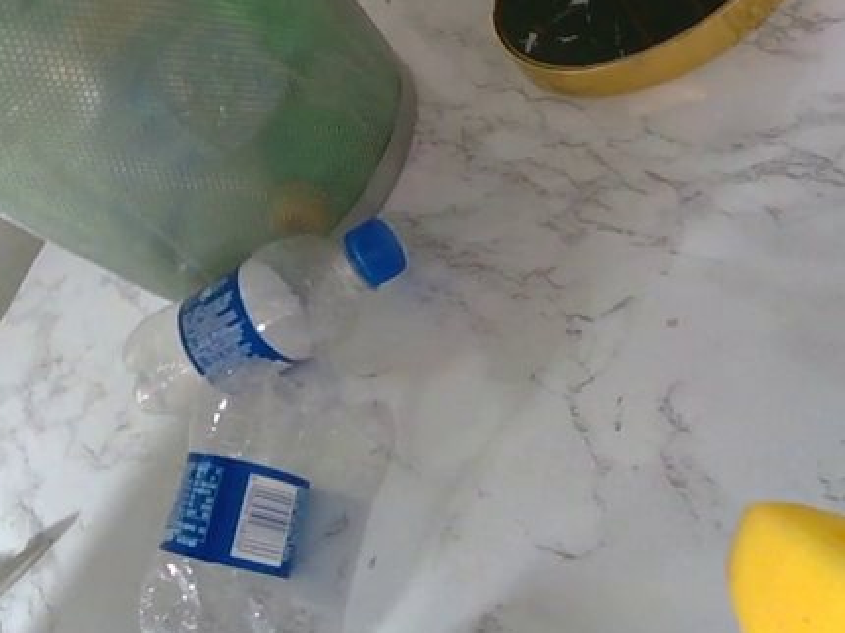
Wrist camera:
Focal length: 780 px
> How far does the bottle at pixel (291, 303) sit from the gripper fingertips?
~283 millimetres.
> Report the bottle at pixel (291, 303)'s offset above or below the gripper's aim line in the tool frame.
Down: 111 millimetres.
